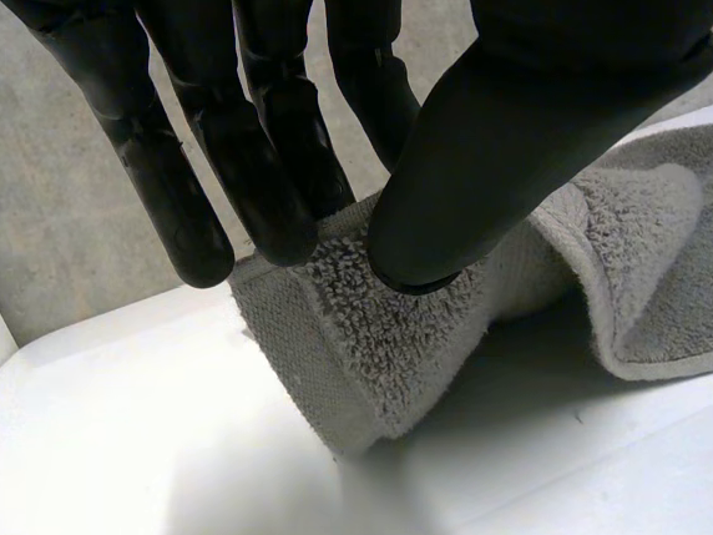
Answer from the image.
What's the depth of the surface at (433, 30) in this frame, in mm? 675 mm or so.
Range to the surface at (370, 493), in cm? 20 cm from the camera.
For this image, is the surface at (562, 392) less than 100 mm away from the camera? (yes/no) no
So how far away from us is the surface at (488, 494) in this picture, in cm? That's 18 cm.
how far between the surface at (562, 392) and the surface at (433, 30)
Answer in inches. About 23 in, straight-line.
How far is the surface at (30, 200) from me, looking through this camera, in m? Around 0.59 m.
